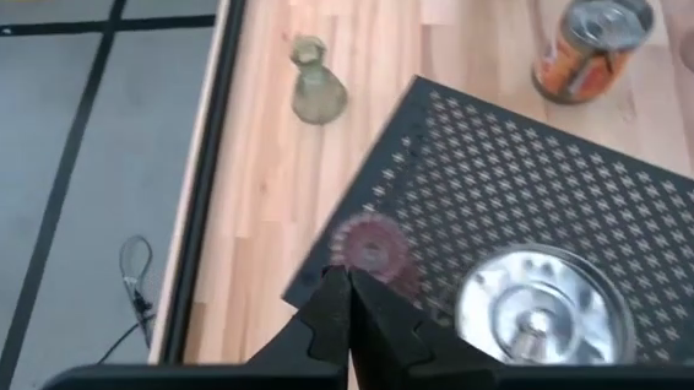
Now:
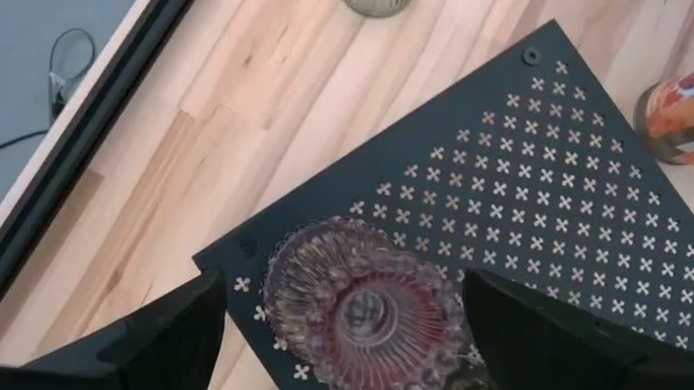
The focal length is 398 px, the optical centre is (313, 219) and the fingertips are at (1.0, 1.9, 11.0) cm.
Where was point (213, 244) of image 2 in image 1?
[291, 286]
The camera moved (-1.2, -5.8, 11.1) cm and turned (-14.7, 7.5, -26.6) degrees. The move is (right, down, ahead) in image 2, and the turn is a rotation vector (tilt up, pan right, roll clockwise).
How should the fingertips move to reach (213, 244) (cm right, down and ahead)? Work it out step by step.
Match in image 1: (291, 286)
Lens distortion: small
With the camera's turn undone = (291, 286) rotated by (14.7, -7.5, 26.6) degrees = (235, 158)
Parallax in y = 158 - 244 = -86 px
Pixels from centre = 158 - 219 = -61 px
Depth = (focal length × move down - pixels from centre × move ahead) / parallax = (398 × (-5.8) - (-61) × 11.1) / (-86) = (-2308.4 - (-677.1)) / (-86) = -1631.3 / (-86) = 19.0 cm
Right of the camera = (x - centre x) × depth / focal length = (213 - 313) × 19.0 / 398 = -4.8 cm
Down from the camera = (y - centre y) × depth / focal length = (244 - 219) × 19.0 / 398 = 1.2 cm
Offset = (right, down, depth) - fingertips = (-4.8, 1.2, 19.0) - (1.0, 1.9, 11.0) = (-5.8, -0.7, 8.0) cm
If I closed now, would that point be between the fingertips? no
